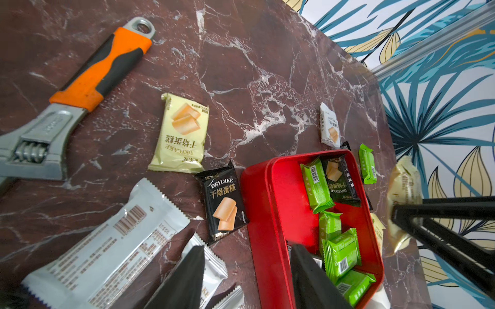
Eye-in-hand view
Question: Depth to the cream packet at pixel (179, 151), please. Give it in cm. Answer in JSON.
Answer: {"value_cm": 17.4}

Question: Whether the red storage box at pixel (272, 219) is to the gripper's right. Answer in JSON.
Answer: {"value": true}

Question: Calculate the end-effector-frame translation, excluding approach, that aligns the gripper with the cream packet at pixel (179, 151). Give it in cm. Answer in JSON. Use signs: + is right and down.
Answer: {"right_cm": -6.7, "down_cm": -1.1}

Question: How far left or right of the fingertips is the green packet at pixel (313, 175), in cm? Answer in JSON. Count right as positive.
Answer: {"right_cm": 10.7}

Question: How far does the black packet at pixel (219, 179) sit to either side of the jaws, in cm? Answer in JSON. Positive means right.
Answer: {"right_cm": -2.9}

